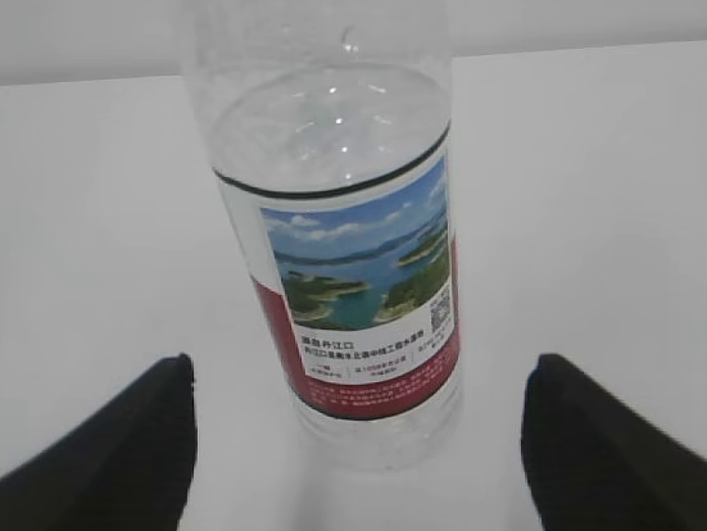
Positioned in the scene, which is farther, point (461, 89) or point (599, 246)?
point (461, 89)

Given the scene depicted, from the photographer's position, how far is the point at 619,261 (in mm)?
288

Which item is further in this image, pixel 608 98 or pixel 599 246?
pixel 608 98

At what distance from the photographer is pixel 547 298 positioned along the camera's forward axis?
0.277m

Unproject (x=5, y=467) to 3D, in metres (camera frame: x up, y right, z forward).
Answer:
(-0.078, -0.134, 0.249)

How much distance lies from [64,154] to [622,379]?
36.3 centimetres

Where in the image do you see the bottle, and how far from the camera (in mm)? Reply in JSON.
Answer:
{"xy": [347, 284], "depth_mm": 160}

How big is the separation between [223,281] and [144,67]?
0.877ft

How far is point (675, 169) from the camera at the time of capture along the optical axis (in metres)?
0.330

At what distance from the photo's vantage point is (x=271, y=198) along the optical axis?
145 millimetres

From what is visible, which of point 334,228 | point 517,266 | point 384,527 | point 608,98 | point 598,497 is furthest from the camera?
point 608,98

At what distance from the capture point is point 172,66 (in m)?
0.492

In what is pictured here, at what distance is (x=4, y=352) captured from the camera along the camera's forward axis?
0.964 feet

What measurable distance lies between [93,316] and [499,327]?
0.190m

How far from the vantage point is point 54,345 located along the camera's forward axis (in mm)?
294

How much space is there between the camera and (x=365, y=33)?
1.491 feet

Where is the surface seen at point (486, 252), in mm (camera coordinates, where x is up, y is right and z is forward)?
(7, 65, 303)

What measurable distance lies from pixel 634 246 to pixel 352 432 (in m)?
0.169
